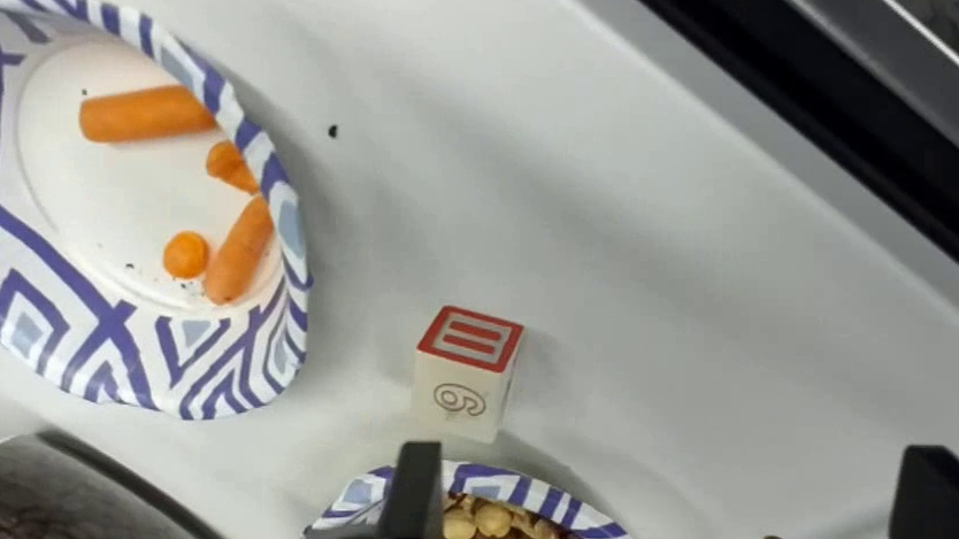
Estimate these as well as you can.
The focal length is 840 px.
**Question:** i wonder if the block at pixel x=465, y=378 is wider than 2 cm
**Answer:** Yep.

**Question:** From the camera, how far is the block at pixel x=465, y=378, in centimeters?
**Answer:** 26.8 cm.

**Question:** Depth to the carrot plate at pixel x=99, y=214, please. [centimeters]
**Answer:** 30.6 cm.

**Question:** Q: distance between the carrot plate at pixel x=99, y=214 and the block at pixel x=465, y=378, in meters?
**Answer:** 0.152 m.

